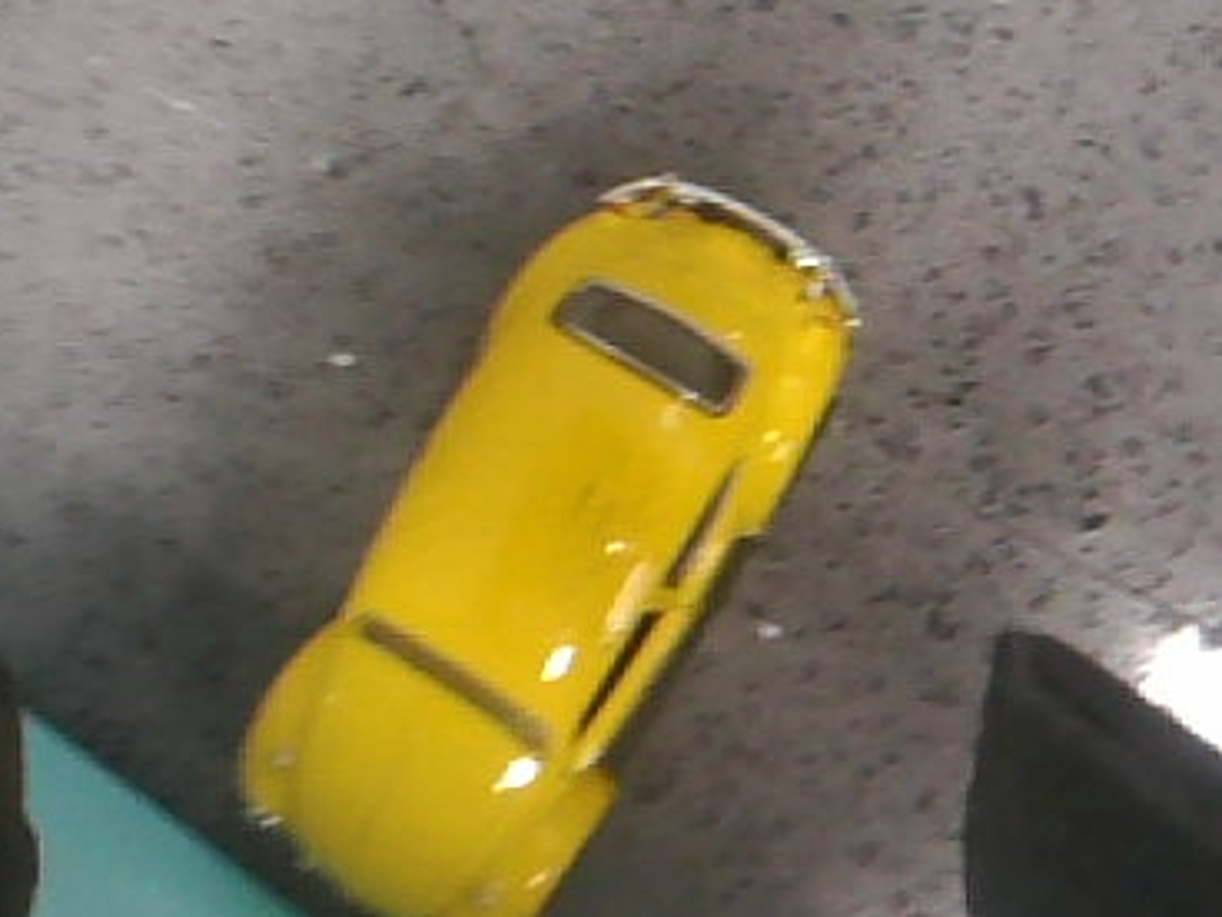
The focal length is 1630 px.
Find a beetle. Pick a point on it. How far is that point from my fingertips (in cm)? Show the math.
Where the fingertips would meet: at (478, 841), depth ≈ 11.6 cm
Beetle: at (549, 559), depth ≈ 19.7 cm
Ahead = object depth - fingertip depth = 19.7 - 11.6 = 8.1 cm
Right of the fingertips ≈ 0.8 cm
Down from the fingertips ≈ -1.1 cm
Straight-line distance = sqrt(ahead^2 + right^2 + down^2) = sqrt(8.1^2 + 0.8^2 + (-1.1)^2) = 8.2 cm
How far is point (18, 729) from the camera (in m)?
0.12
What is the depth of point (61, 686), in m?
0.25
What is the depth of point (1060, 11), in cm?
22.8
